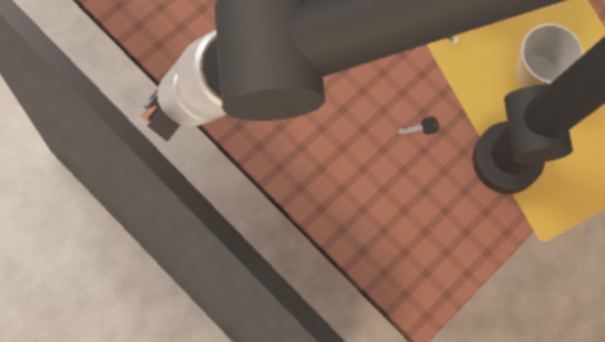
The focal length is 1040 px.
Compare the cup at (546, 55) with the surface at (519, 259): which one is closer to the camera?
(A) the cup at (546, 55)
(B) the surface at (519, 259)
A
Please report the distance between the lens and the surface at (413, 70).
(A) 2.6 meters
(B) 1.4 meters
B
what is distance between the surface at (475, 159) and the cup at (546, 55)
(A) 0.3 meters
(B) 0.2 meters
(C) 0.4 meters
B
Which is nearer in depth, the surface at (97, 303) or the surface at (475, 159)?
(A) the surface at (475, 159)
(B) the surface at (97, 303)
A
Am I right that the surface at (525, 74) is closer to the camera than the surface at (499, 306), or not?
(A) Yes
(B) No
A
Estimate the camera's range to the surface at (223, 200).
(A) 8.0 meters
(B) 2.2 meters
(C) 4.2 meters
B
